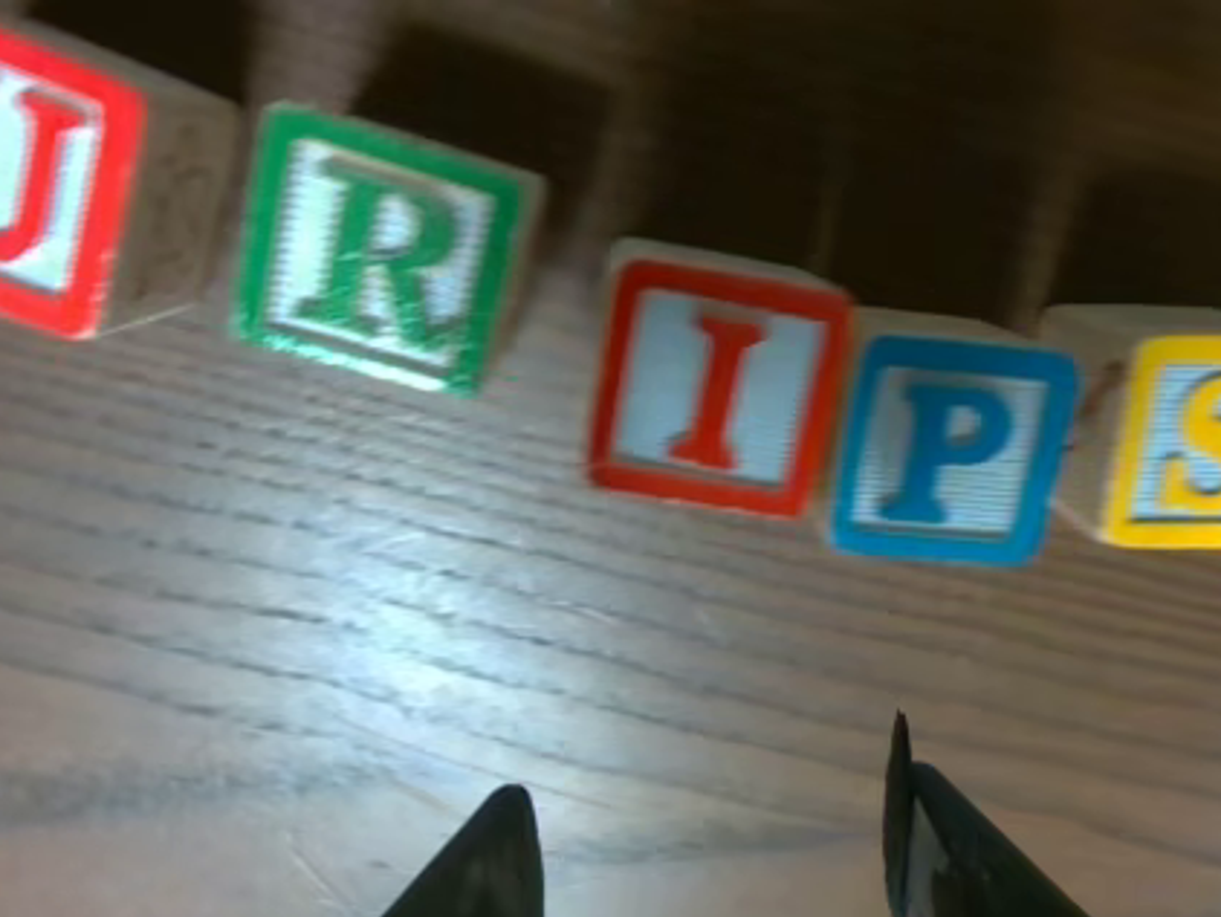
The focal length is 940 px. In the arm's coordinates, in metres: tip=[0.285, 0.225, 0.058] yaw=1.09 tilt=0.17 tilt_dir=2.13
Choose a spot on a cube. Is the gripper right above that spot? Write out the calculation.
Cube: at (392, 221)
Going straight down, the gripper lands at: (662, 610)
Error right in the image ≈ -0.032 m
Error up in the image ≈ 0.062 m
Image right, in the arm's axes = (cos(yaw), sin(yaw)) = (cos(1.09), sin(1.09)) = (0.462, 0.887)
Image up, in the arm's axes = (-sin(yaw), cos(yaw)) = (-0.887, 0.462)
Move = error right * image right + error up * image up = -0.032 * (0.462, 0.887) + 0.062 * (-0.887, 0.462) = (-0.070, 0.000) m
Target = tip + move = (0.285, 0.225) + (-0.070, 0.000) = (0.215, 0.225) m
Distance to move = sqrt((-0.070)^2 + 0.000^2) = 0.070 m
Lined up (within 0.02 m)? 0.070 >= 0.02, so no
